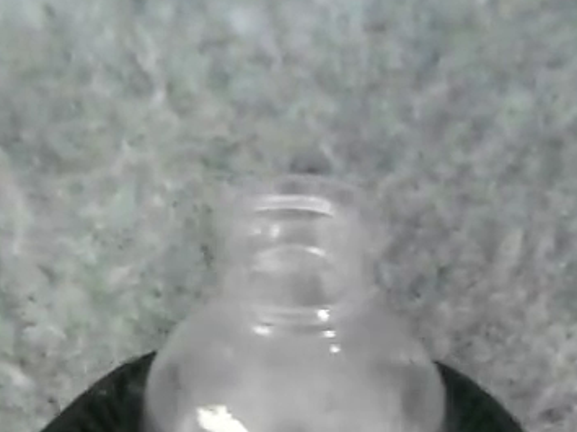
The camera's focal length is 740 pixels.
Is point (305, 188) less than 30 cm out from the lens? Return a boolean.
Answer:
true
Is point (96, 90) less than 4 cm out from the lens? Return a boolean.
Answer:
false
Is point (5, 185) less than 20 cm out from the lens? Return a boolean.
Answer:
true
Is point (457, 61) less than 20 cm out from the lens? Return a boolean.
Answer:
true
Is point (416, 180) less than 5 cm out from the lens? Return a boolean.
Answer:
false
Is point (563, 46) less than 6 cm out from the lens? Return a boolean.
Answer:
false
